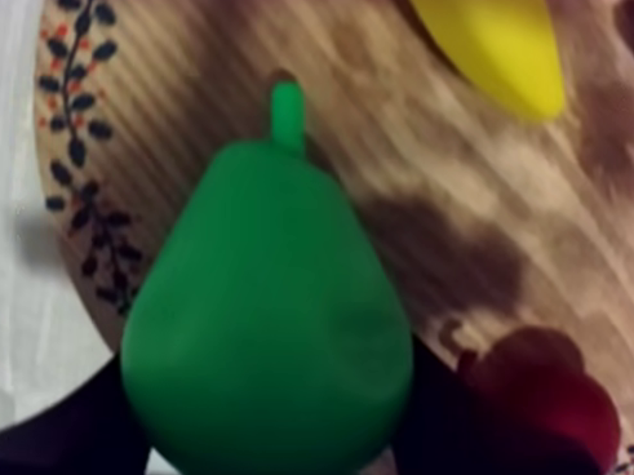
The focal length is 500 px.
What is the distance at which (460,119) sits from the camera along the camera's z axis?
0.129 m

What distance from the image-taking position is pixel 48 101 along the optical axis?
0.126m

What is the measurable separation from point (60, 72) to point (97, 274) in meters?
0.062

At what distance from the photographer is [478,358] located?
15.5cm

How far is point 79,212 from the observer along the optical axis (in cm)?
13.7

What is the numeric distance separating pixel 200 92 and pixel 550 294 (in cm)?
12.1

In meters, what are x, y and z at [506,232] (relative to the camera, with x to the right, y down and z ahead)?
(0.056, -0.001, 0.140)

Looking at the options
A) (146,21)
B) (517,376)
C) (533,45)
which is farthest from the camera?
(517,376)

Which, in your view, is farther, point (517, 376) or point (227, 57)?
point (517, 376)

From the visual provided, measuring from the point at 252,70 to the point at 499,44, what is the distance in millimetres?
63

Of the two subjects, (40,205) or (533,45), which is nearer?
(533,45)

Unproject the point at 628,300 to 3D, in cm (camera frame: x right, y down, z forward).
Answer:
(10.5, 2.1, 14.5)

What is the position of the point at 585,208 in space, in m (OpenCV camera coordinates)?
(0.081, -0.009, 0.135)

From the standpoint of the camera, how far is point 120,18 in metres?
0.119

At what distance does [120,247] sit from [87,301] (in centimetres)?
2.4

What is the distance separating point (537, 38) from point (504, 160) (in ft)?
0.140

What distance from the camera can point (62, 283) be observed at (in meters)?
0.158

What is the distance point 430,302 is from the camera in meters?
0.149

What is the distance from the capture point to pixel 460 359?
0.509 ft

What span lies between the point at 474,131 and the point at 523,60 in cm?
3.3

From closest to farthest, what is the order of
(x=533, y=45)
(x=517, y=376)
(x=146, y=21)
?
1. (x=533, y=45)
2. (x=146, y=21)
3. (x=517, y=376)

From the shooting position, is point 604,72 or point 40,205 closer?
point 604,72

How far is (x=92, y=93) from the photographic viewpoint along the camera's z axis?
0.414ft
